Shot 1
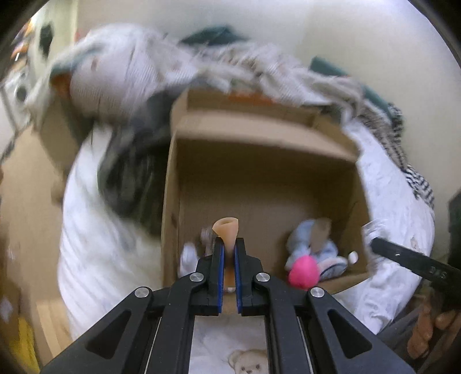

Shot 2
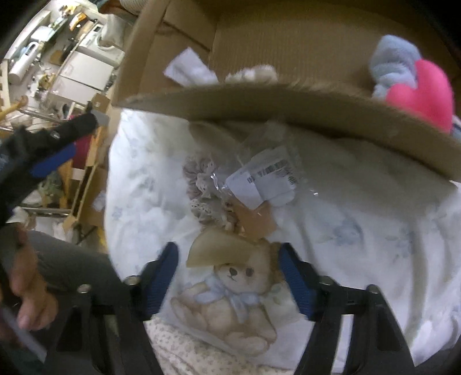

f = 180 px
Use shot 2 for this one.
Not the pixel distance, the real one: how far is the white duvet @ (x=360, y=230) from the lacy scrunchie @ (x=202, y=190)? 12.5 cm
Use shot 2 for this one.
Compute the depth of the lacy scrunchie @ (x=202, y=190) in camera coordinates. 13.8 cm
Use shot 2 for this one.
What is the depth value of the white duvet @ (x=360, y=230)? 10.0 cm
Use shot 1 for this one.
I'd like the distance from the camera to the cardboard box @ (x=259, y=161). 23.8 cm
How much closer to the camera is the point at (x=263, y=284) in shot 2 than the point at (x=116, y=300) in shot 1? 5.0 cm
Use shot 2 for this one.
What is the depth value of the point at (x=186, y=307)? 15.6 cm
